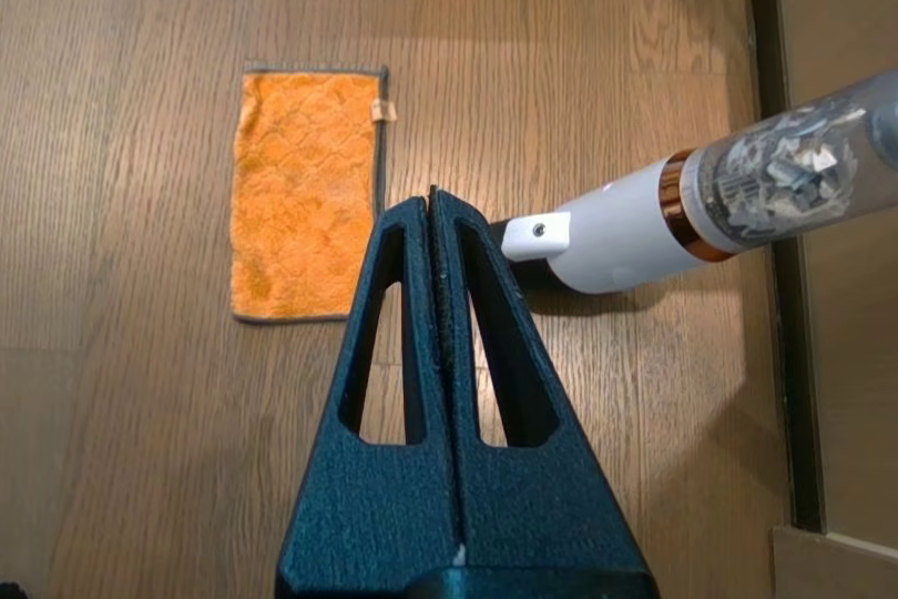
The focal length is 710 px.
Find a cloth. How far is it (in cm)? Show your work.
Pixel: (305, 193)
Edges: (303, 320), (318, 71)
Size in pixels = √((318 - 303)² + (320 - 71)²) = 249 px
True size ≈ 24.6 cm
Distance from the camera = focal length · true size / size in pixels = 710 · 24.6 / 249 = 70.1 cm
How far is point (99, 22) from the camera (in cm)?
72.8
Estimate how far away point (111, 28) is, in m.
0.726
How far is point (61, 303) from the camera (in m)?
0.661
